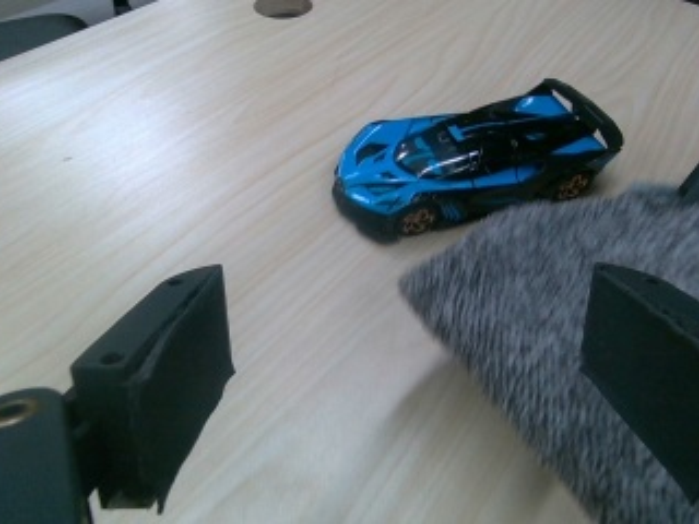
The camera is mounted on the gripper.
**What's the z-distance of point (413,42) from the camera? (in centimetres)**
36.1 cm

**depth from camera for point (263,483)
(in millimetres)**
171 mm

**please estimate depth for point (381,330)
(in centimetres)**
20.9 cm

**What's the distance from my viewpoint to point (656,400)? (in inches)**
2.9 in

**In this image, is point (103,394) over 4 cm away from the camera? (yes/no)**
yes

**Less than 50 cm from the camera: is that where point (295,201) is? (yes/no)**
yes

